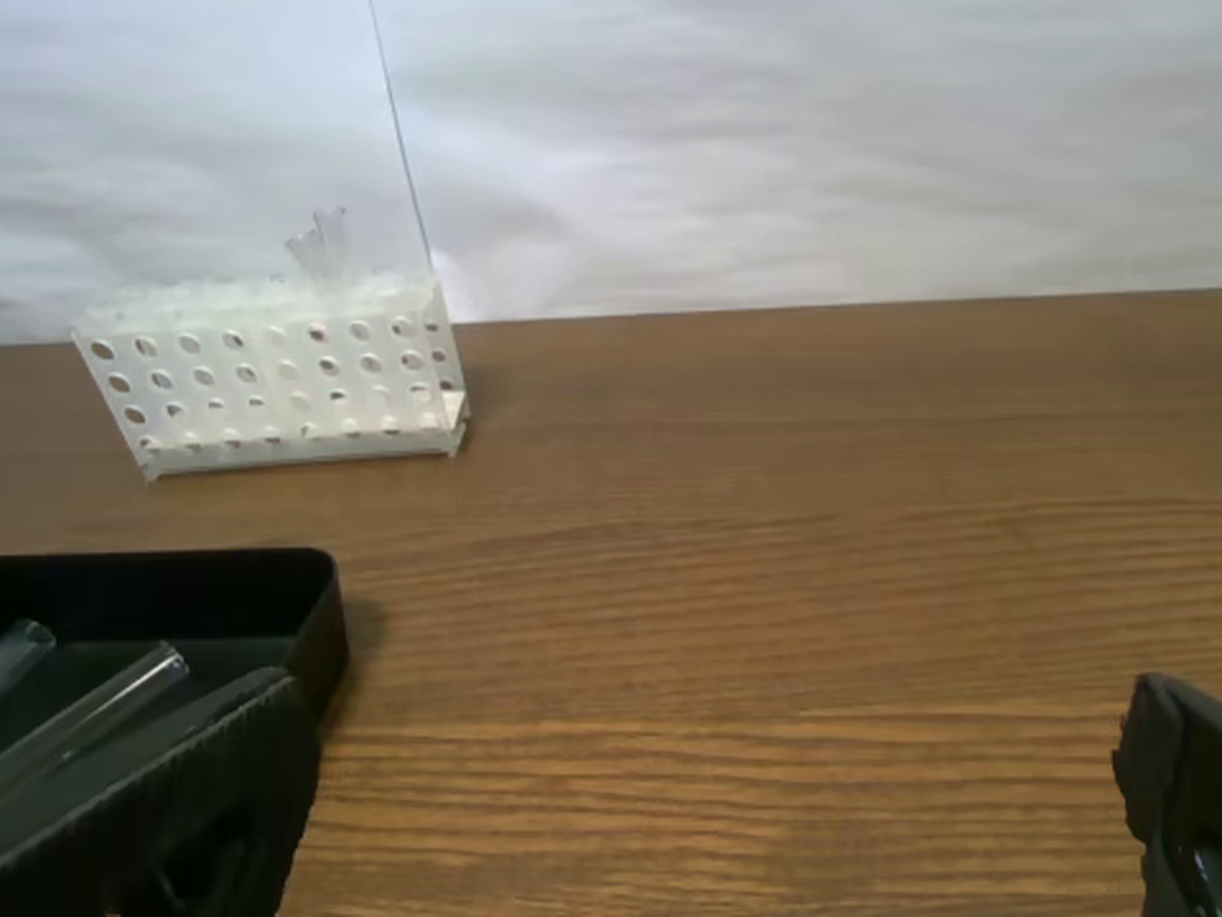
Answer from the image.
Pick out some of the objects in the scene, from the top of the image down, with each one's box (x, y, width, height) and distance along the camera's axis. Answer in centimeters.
white test tube rack: [74, 211, 394, 268], 44.7 cm
clear glass test tube: [285, 229, 49, 56], 47.3 cm

